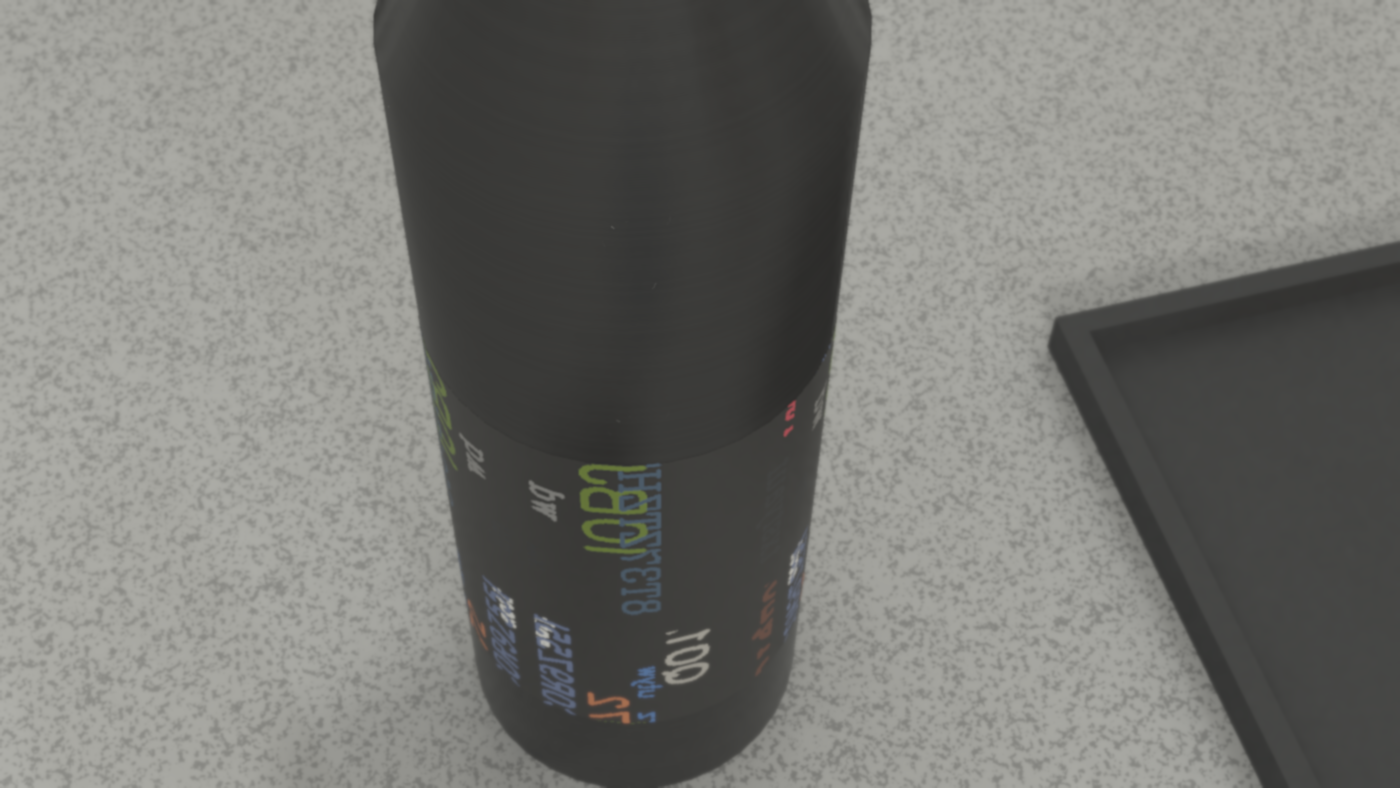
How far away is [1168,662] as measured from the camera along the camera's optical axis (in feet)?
1.710

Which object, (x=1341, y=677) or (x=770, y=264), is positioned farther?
(x=1341, y=677)

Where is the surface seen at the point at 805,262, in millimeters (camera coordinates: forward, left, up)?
(343, -19, 24)

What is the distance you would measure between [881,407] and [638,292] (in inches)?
9.95

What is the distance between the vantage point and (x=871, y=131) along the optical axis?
0.636 m

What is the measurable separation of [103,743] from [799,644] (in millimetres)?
189

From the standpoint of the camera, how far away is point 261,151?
2.050 ft

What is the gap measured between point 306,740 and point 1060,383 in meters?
0.246

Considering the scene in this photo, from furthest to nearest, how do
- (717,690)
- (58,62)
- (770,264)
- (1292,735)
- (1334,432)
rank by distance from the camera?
1. (58,62)
2. (1334,432)
3. (1292,735)
4. (717,690)
5. (770,264)

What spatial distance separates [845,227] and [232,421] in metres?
0.265

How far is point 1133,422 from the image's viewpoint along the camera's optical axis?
0.550m

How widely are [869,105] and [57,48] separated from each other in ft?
0.920

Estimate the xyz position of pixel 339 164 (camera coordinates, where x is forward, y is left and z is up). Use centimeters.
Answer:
(62.2, 11.9, 7.6)

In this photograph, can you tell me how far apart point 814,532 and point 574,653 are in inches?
4.88

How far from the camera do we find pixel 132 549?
53.6 centimetres

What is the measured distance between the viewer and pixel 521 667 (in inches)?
18.06

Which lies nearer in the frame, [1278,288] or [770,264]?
[770,264]

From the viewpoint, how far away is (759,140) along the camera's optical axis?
1.014 feet

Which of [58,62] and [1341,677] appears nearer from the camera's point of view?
[1341,677]

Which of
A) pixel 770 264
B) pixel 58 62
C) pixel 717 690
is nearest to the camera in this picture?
pixel 770 264

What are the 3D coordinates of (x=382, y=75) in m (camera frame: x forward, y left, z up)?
(0.322, 0.054, 0.054)

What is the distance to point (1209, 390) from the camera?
572 mm

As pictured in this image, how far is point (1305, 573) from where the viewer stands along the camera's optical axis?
535mm
